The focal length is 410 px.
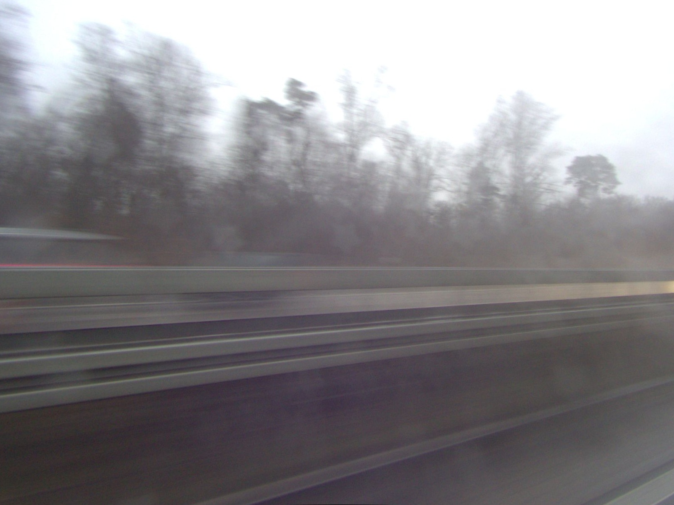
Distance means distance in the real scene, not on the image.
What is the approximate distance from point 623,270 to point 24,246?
27.9 ft

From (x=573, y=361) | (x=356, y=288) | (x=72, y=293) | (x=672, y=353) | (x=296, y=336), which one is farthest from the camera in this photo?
(x=672, y=353)

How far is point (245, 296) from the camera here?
343 cm

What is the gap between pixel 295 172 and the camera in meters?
33.4

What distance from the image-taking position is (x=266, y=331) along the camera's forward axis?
3904 millimetres

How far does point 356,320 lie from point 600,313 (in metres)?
3.38

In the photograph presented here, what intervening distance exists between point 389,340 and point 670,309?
5.67 m

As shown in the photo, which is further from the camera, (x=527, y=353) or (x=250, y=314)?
(x=527, y=353)

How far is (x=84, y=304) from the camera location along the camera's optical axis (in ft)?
9.22

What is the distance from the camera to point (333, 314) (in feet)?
14.7

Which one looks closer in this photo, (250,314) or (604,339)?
(250,314)

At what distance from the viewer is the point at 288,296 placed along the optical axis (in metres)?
3.67

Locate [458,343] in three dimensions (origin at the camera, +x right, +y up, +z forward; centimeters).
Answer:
(127, -91, 429)

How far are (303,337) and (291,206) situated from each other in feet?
96.4

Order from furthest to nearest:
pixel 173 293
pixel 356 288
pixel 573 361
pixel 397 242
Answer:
1. pixel 397 242
2. pixel 573 361
3. pixel 356 288
4. pixel 173 293

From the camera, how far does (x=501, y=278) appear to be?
16.3 ft

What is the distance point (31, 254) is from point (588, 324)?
7.12 m

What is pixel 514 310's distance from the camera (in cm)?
553

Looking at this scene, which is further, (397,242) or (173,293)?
(397,242)

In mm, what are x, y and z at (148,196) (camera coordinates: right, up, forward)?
(-12882, 3699, 28621)

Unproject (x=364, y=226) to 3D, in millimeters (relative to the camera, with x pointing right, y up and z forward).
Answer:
(2430, 2231, 36359)

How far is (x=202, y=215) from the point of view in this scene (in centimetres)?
2884

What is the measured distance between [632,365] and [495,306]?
5.87 ft
